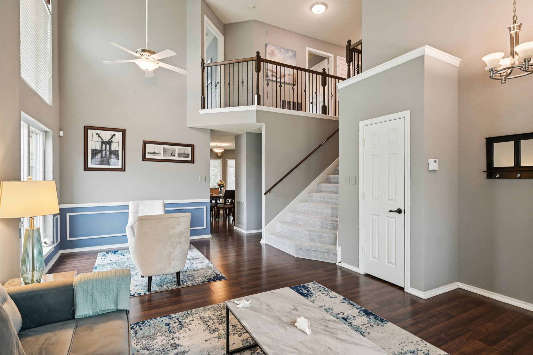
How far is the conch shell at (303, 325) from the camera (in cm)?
162.0
